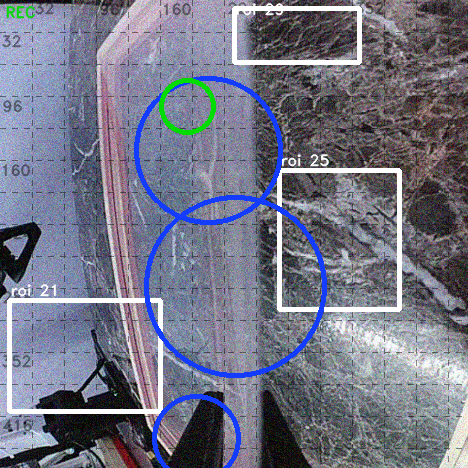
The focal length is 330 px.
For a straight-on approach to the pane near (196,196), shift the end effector 25 millimetres to the left and 22 millimetres up.
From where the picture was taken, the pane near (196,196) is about 201 millimetres away.
